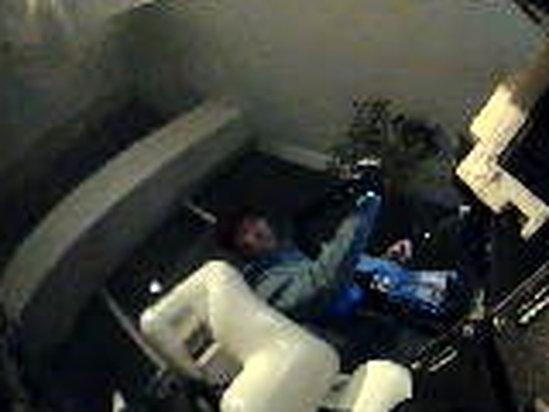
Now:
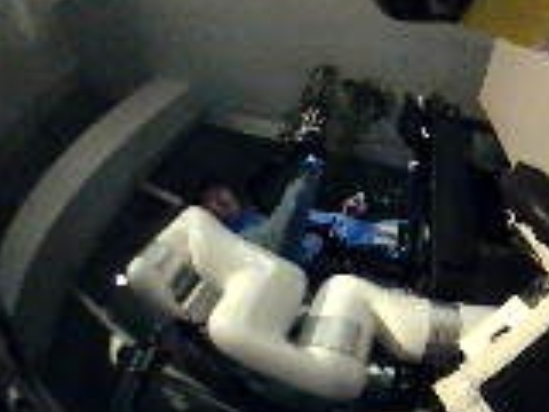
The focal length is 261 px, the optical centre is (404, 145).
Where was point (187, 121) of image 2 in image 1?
[235, 147]
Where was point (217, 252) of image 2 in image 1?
[237, 319]
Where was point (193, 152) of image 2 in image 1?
[242, 176]
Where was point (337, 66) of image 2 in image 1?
[391, 102]
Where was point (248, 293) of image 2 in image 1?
[267, 378]
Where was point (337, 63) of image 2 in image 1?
[390, 98]
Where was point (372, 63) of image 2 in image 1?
[425, 99]
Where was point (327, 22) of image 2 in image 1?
[381, 57]
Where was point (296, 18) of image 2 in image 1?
[350, 53]
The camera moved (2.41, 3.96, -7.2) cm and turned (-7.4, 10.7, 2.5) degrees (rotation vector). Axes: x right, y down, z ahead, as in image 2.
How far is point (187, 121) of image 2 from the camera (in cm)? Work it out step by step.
Same point in image 1: (235, 147)
Lens distortion: too large to triangulate
Depth by eye ≈ 249.6 cm
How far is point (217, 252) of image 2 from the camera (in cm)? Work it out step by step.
Same point in image 1: (237, 319)
Lens distortion: too large to triangulate
Depth by eye ≈ 28.8 cm
